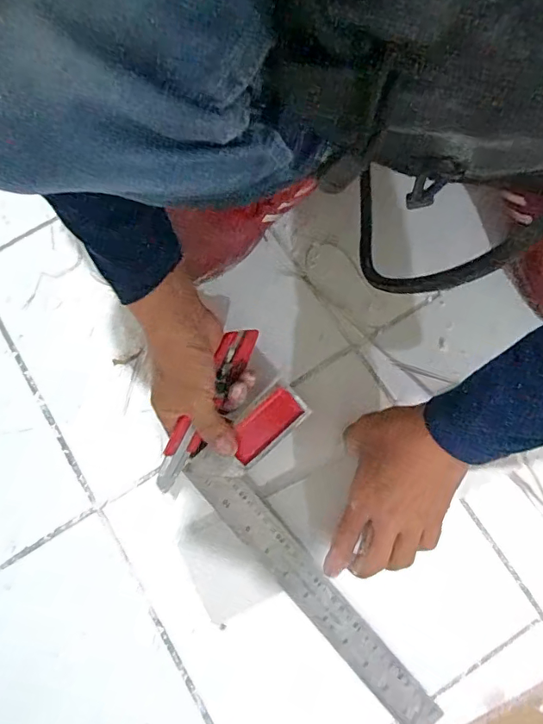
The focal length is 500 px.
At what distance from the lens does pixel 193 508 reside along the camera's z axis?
0.482 meters

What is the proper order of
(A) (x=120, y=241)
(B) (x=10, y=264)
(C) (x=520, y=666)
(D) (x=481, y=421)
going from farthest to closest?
(B) (x=10, y=264) → (C) (x=520, y=666) → (A) (x=120, y=241) → (D) (x=481, y=421)

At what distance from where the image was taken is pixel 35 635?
46.0 cm

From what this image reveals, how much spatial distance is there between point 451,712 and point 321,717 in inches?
4.42

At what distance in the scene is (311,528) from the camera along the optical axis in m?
0.464

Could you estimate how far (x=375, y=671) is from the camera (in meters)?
0.429

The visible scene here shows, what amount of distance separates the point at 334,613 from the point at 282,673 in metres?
0.078

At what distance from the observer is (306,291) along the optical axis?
535 millimetres

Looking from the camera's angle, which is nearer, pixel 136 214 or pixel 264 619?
pixel 136 214

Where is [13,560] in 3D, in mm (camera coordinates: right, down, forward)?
(-246, 190, 476)

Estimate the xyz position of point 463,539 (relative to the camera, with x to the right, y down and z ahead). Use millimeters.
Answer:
(180, 167, 469)

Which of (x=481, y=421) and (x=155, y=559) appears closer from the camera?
(x=481, y=421)

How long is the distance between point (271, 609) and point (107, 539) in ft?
0.555

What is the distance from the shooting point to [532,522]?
0.471 m

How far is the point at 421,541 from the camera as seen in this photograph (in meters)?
0.406

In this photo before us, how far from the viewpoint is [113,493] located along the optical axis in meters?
0.489

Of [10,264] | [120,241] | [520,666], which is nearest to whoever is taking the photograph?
[120,241]

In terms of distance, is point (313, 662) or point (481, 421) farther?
point (313, 662)

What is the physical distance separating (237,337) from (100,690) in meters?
0.341

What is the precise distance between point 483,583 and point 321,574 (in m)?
0.155

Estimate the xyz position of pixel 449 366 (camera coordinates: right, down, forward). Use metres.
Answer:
(0.182, 0.005, 0.510)

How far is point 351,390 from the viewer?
0.508 m

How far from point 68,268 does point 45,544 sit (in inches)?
11.25
